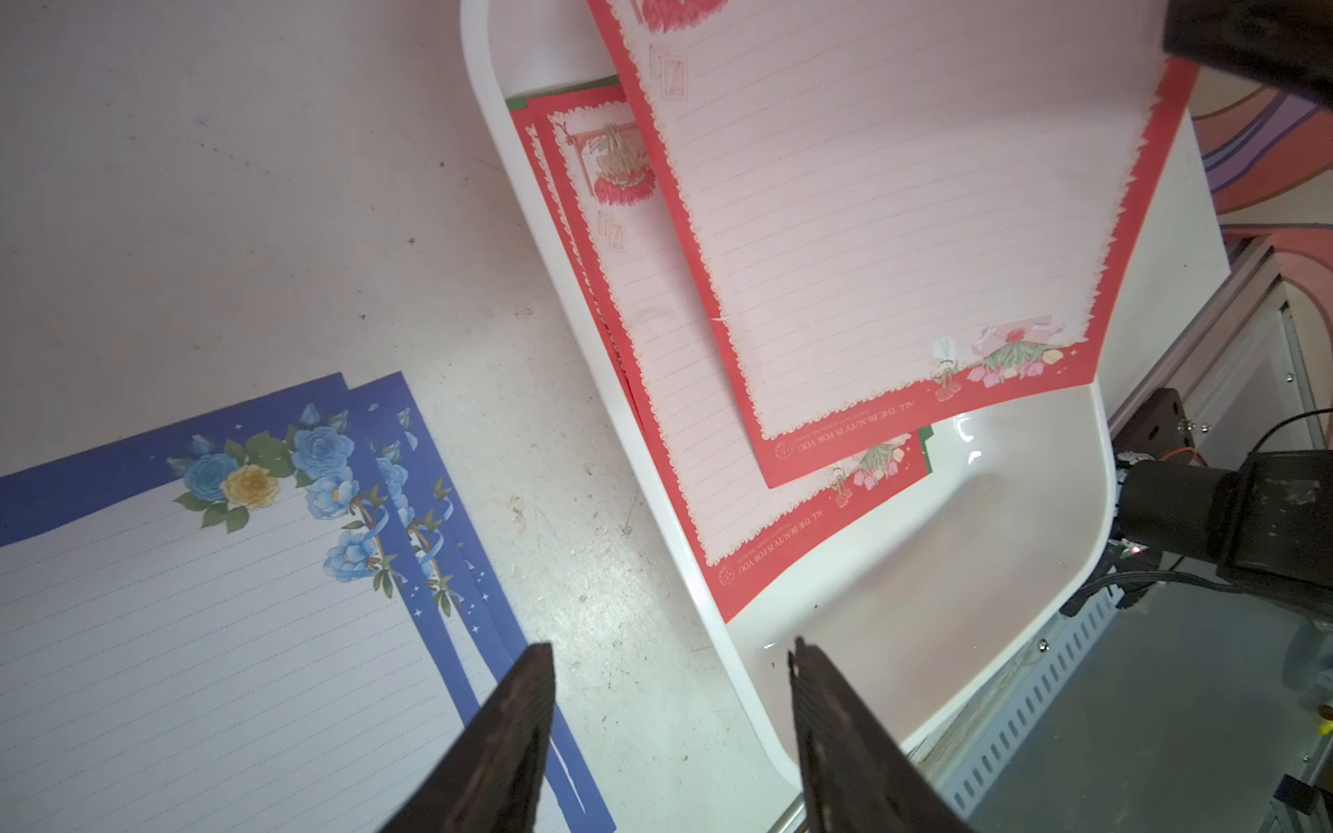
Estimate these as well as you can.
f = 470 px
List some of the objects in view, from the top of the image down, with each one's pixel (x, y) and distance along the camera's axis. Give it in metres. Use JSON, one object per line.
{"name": "blue floral paper sheet", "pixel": [462, 590], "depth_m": 0.214}
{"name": "white plastic tray", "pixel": [918, 601], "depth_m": 0.275}
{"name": "blue floral paper sheet", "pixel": [212, 621], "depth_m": 0.184}

